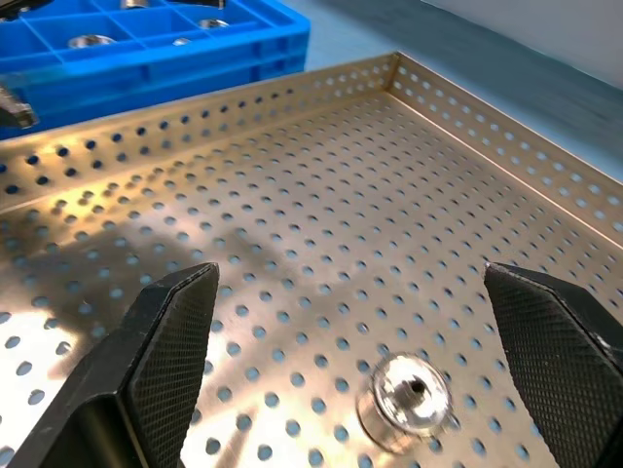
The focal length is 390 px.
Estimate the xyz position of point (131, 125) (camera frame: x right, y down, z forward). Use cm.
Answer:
(-10.7, -6.6, 23.7)

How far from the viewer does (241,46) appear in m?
0.280

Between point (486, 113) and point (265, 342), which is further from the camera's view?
point (486, 113)

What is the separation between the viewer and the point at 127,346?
6.2 centimetres

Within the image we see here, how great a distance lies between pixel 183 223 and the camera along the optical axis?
0.232m

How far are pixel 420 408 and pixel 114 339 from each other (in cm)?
13.5

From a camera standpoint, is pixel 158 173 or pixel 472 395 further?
pixel 158 173

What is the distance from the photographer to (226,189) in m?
0.256

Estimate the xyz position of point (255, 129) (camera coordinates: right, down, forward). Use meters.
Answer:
(-0.040, -0.081, 0.303)

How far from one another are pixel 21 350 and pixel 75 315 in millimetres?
24

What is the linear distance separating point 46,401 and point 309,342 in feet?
0.380

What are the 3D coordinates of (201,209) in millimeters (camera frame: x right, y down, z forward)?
(-65, -15, 242)

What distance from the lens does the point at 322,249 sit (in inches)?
9.33

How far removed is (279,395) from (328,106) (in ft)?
0.831

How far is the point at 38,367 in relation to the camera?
166 millimetres

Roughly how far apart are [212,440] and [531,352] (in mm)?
132

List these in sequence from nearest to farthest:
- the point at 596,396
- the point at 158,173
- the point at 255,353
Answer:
the point at 596,396
the point at 255,353
the point at 158,173

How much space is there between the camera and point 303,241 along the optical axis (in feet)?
0.782

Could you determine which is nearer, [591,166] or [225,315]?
[225,315]

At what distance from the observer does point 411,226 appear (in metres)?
0.262

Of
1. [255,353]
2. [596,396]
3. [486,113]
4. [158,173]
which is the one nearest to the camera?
[596,396]

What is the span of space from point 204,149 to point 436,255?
0.578 feet

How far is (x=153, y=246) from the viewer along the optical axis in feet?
0.715
